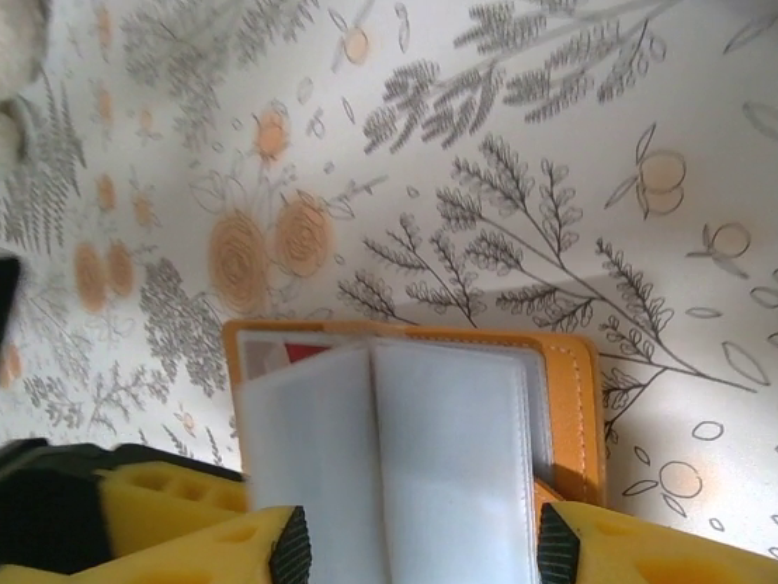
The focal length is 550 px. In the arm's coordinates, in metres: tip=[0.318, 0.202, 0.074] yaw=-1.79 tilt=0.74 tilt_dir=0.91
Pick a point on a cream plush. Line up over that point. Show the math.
Cream plush: pixel (3, 11)
Spot straight below the gripper: (552, 445)
Error right in the picture ~ -0.300 m
Error up in the picture ~ 0.169 m
Picture right, in the arm's axes = (cos(yaw), sin(yaw)) = (cos(-1.79), sin(-1.79)) = (-0.217, -0.976)
Picture up, in the arm's axes = (-sin(yaw), cos(yaw)) = (0.976, -0.217)
Move = error right * picture right + error up * picture up = -0.300 * (-0.217, -0.976) + 0.169 * (0.976, -0.217) = (0.230, 0.256) m
New position = tip + move = (0.318, 0.202) + (0.230, 0.256) = (0.548, 0.458) m
Distance to move = sqrt(0.230**2 + 0.256**2) = 0.344 m
Lined up to begin with (within 0.02 m)? 0.344 >= 0.02, so no
